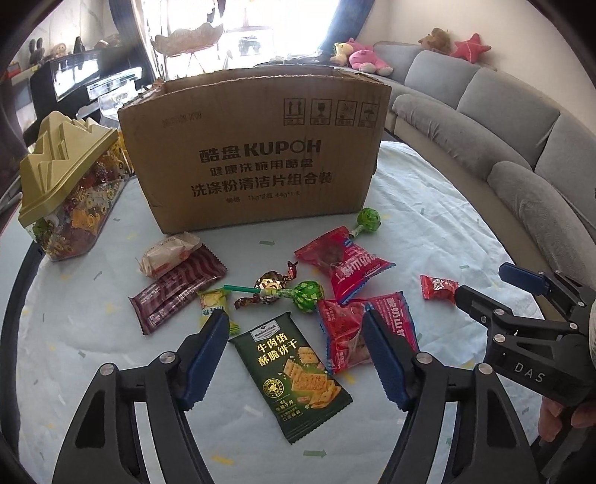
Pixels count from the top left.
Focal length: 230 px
Tell me the distance from the camera to the box near <253, 149>.
Answer:
Approx. 0.172 meters
What distance separates pixel <341, 270> from the camera?
Answer:
Approx. 0.172 meters
Tell me whether pixel <308, 64> is closer to the camera than pixel <448, 298>.
Answer:
No
Does pixel <453, 176> or pixel <367, 305> sit farther from the camera?
Answer:
Pixel <453, 176>
What is the depth value of pixel <253, 83>?
Answer:
Approx. 0.128 meters
Tell me the distance from the camera to pixel <130, 233>.
Answer:
Approx. 0.231 meters
